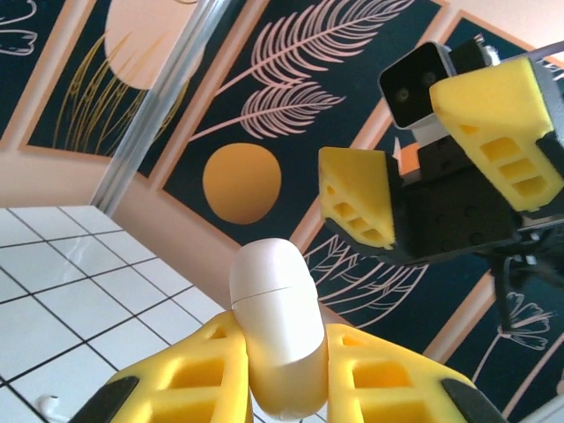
Depth of the point at <518, 333> from the viewer, in mm? A rough figure will do. Digits only.
652
Depth of the point at <508, 249> from the viewer, in mm? A rough figure will do. Digits only.
193
Depth of the point at <373, 328> from the viewer, in mm? A rough figure will do. Digits only.
710
Depth of the point at <83, 129> from the viewer, in mm? A rough figure will do. Digits only.
657
Depth of the point at <137, 317> from the viewer, in mm? A rough figure will do. Digits only.
535
Depth of the point at <73, 410> from the viewer, in mm? A rough figure will do. Digits only.
355
Tell me the distance from the viewpoint to the point at <298, 129>. I need it in mm. A rough figure will do. Digits only.
725
How far does the point at <518, 333> sit from the point at <508, 249>, in mm? A rough figure will do. Digits only.
597
